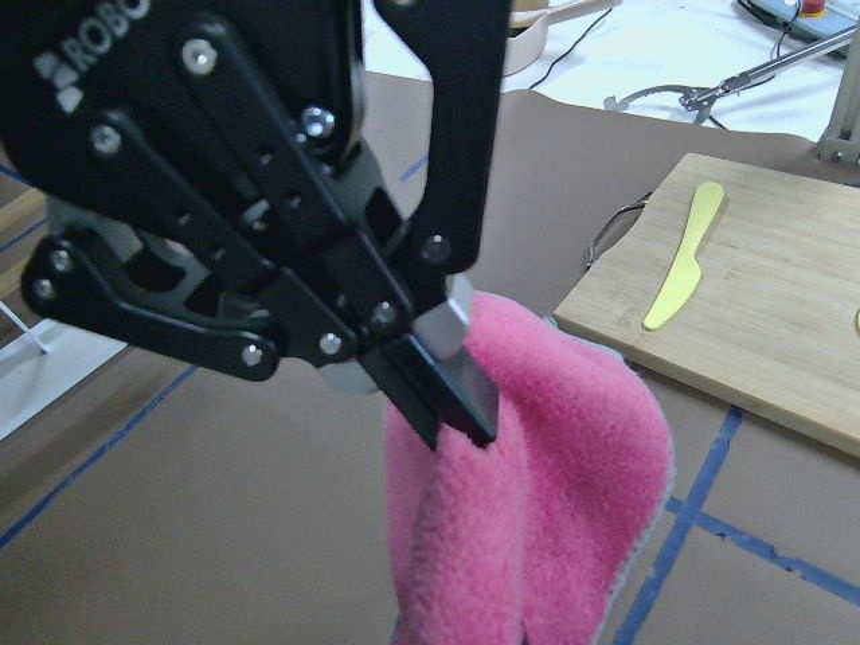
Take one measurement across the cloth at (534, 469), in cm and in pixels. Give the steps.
True size ≈ 7.8 cm
Edge pixels: (387, 469), (672, 469)
Apparent size = 672 - 387 = 285 px
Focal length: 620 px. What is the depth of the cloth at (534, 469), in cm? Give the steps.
Distance = focal length * true size / apparent size = 620 * 7.8 / 285 = 17.0 cm
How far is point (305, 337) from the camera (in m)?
0.137
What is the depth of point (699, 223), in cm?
51.2
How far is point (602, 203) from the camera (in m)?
0.584
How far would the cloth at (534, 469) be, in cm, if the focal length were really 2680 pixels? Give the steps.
Distance = focal length * true size / apparent size = 2680 * 7.8 / 285 = 73.3 cm
